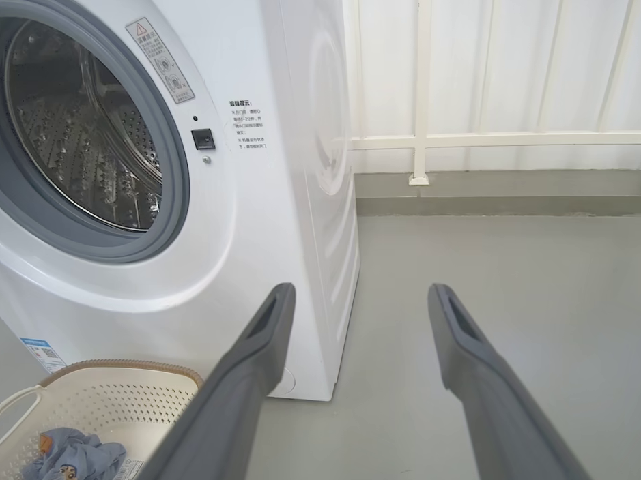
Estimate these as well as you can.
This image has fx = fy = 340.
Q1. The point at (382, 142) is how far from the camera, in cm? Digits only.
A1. 110.0

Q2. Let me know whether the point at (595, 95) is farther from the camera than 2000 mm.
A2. No

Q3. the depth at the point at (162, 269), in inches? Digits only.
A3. 19.1

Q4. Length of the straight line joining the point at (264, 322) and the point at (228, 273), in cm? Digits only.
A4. 36.3

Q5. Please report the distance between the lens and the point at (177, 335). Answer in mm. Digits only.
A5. 530

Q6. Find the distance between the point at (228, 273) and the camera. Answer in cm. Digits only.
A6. 43.8

